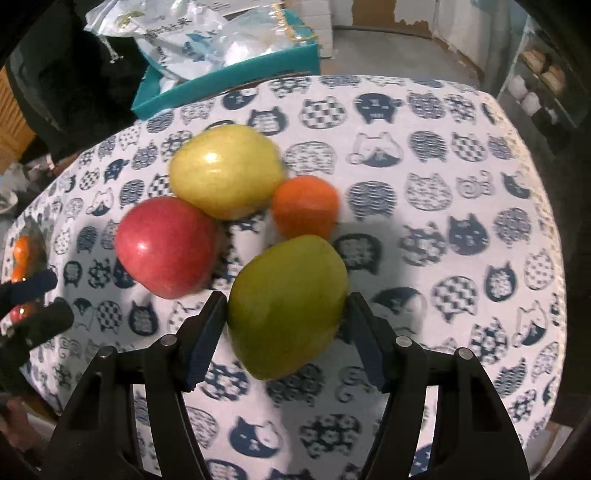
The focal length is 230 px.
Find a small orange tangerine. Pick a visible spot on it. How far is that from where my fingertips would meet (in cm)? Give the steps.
Where the fingertips would meet: pixel (287, 301), depth ≈ 12.9 cm
Small orange tangerine: pixel (304, 207), depth ≈ 13.6 cm
Ahead = object depth − fingertip depth = 13.6 − 12.9 = 0.7 cm
Right of the fingertips ≈ 1.0 cm
Down from the fingertips ≈ -5.6 cm
Straight-line distance = √(ahead² + right² + down²) = √(0.7² + 1.0² + (-5.6)²) = 5.7 cm
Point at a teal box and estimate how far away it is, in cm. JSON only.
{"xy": [236, 79], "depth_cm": 30.3}
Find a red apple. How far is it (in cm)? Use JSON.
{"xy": [166, 246], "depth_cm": 11.9}
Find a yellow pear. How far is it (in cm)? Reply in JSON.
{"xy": [225, 169], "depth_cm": 13.2}
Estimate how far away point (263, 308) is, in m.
0.102
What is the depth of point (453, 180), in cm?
15.6
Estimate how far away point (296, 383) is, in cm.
13.4
